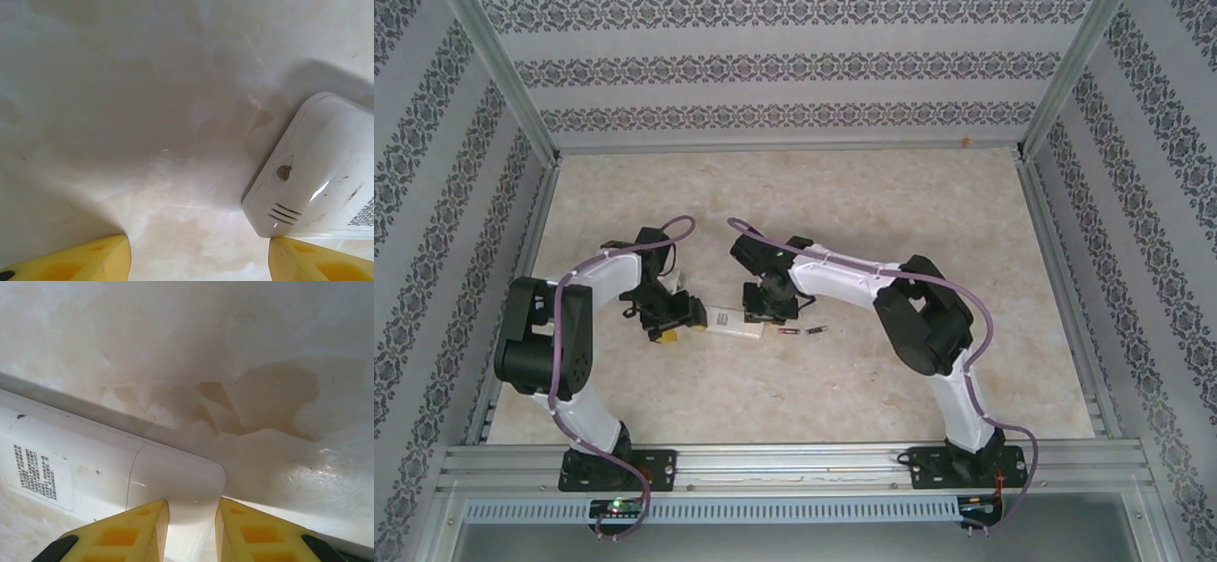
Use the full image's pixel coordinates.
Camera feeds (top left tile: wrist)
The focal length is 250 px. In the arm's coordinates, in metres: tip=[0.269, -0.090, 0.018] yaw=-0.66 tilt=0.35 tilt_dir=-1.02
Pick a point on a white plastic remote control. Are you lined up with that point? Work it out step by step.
White plastic remote control: pixel (336, 173)
Spot straight below the gripper: (194, 231)
Offset right in the image ≈ 0.039 m
Offset up in the image ≈ 0.034 m
Image right, in the arm's axes = (cos(yaw), sin(yaw)) = (cos(-0.66), sin(-0.66)) = (0.790, -0.613)
Image up, in the arm's axes = (-sin(yaw), cos(yaw)) = (0.613, 0.790)
Move = offset right * image right + offset up * image up = 0.039 * (0.790, -0.613) + 0.034 * (0.613, 0.790) = (0.052, 0.003) m
New position = tip + move = (0.269, -0.090) + (0.052, 0.003) = (0.321, -0.087) m
Distance to move = sqrt(0.052^2 + 0.003^2) = 0.052 m
Lined up (within 0.02 m)? 0.052 >= 0.02, so no
